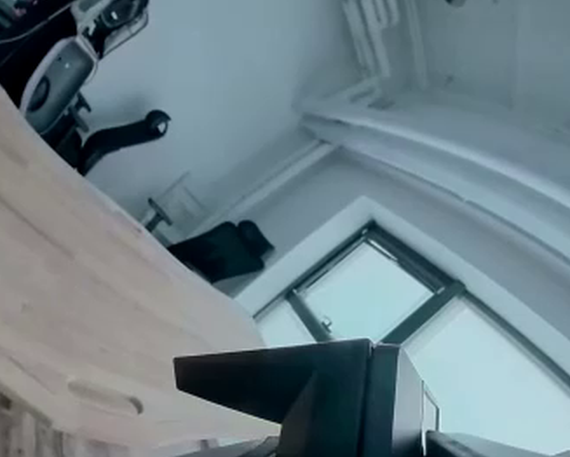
The spot at pixel (555, 395) is how far from the camera?
Answer: 2.3 feet.
What distance separates the spot at pixel (105, 389) from the camera?
Answer: 1.0 feet.
What distance separates the spot at pixel (480, 295) from the spot at pixel (237, 173)?
Answer: 7.5 feet.
Depth estimate for the spot at pixel (480, 295), please.
Answer: 4.0 feet.
Between the spot at pixel (237, 173) and the spot at pixel (373, 178), which is at greater depth?
Answer: The spot at pixel (237, 173).
Estimate the camera's range to the spot at pixel (168, 145).
Answer: 7.6 feet.
Say the depth of the spot at pixel (183, 168).
Answer: 8.0 feet.
